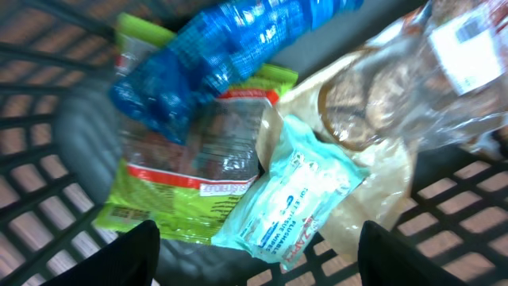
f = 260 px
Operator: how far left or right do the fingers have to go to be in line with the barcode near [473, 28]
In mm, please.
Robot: 152 mm to the right.
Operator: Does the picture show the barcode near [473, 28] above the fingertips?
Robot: Yes.
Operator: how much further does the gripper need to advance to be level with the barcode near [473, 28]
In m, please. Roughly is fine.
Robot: Roughly 0.12 m.
